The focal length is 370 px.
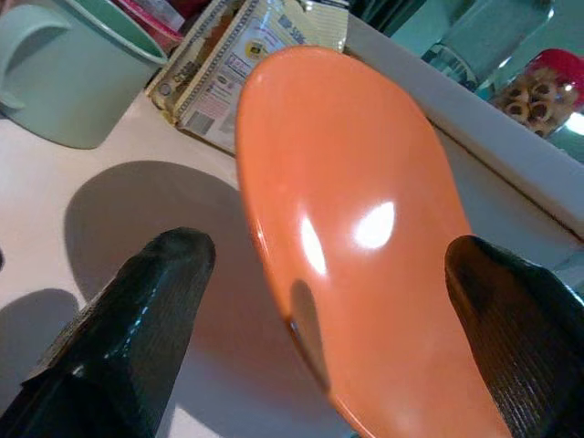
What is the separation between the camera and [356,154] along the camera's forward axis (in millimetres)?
199

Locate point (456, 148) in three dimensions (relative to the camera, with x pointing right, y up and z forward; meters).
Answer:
(0.170, 0.075, 0.389)

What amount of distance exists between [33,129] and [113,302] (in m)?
0.20

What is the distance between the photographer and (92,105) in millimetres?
220

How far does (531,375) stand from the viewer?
0.223ft

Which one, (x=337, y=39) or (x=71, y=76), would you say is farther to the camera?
(x=337, y=39)

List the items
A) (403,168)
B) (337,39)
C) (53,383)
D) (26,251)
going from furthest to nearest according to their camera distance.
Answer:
(337,39), (403,168), (26,251), (53,383)

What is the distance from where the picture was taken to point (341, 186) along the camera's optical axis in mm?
183

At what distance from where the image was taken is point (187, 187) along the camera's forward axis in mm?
316

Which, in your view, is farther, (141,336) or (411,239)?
(411,239)

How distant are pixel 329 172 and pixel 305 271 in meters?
0.06

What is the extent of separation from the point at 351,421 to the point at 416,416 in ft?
0.14

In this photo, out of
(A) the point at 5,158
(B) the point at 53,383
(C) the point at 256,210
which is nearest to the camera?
(B) the point at 53,383

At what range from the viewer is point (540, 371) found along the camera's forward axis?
66mm

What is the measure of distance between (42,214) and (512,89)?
54.4 centimetres

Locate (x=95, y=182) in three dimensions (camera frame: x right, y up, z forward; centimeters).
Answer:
(-12.4, 2.3, 22.9)

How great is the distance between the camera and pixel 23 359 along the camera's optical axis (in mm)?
125

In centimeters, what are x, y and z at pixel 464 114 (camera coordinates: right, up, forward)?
(17.0, 10.6, 37.2)

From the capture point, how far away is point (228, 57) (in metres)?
0.39

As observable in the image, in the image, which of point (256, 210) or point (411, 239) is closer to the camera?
point (256, 210)

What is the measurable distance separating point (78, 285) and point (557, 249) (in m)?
0.37

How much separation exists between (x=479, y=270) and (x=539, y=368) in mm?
25

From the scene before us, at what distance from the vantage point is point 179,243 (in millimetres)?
85
